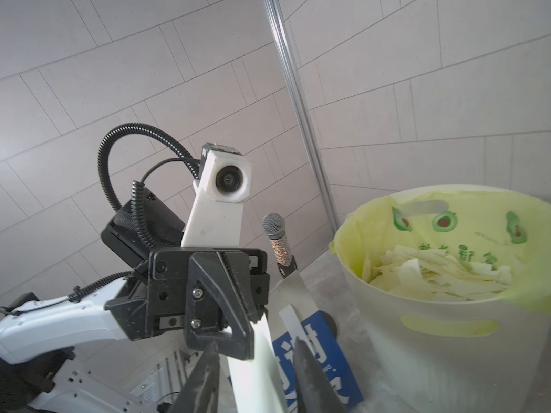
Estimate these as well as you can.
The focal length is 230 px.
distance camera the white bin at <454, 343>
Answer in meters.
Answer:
0.287
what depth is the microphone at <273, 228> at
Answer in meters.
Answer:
0.482
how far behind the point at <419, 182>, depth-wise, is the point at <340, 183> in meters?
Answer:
0.217
